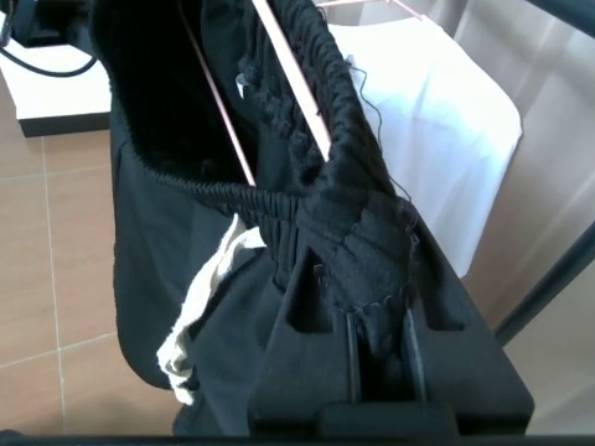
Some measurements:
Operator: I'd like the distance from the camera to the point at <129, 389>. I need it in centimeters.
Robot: 119.0 cm.
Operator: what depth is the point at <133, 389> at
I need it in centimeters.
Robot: 119.1 cm.
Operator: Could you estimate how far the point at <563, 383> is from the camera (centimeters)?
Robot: 62.7 cm.
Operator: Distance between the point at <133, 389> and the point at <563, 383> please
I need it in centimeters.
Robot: 109.5 cm.
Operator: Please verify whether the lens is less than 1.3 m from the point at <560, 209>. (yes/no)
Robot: Yes.
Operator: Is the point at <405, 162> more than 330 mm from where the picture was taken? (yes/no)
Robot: Yes.
